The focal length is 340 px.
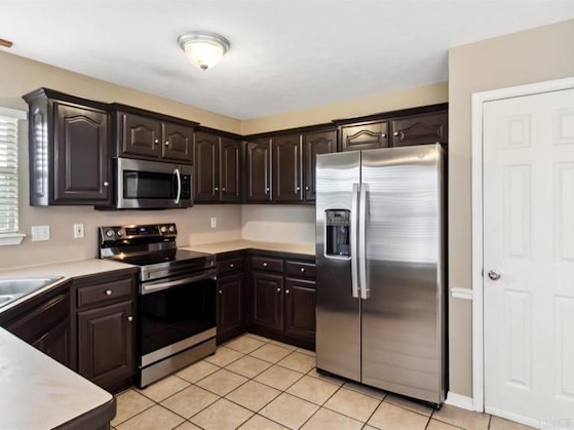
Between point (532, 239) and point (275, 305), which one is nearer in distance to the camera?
point (532, 239)

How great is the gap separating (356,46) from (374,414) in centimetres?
250

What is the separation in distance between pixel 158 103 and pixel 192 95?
351 mm

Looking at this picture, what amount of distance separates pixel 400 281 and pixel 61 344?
224 cm

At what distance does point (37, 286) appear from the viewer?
6.50 ft

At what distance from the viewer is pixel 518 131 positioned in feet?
7.30

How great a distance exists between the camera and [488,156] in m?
2.31

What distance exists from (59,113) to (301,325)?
2.67 metres

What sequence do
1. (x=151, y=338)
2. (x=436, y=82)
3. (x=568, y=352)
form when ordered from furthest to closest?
(x=436, y=82) → (x=151, y=338) → (x=568, y=352)

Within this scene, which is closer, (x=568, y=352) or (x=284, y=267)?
(x=568, y=352)

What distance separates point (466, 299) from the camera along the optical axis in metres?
2.39

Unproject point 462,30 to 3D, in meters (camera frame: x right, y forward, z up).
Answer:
(1.10, 2.20, 1.16)

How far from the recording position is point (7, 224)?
2.39m

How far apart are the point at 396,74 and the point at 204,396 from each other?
9.67 feet

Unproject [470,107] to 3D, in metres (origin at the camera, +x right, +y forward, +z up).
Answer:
(1.24, 2.37, 0.73)

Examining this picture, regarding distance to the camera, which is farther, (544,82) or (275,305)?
(275,305)

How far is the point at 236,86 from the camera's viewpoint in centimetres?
314

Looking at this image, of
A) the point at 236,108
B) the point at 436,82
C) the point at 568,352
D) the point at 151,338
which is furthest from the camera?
the point at 236,108

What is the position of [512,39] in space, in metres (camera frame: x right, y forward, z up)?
(1.43, 2.24, 1.12)

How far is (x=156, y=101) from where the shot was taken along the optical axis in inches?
133

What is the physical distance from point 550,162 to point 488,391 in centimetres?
152

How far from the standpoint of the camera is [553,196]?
2130mm

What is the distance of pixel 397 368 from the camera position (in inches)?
97.9
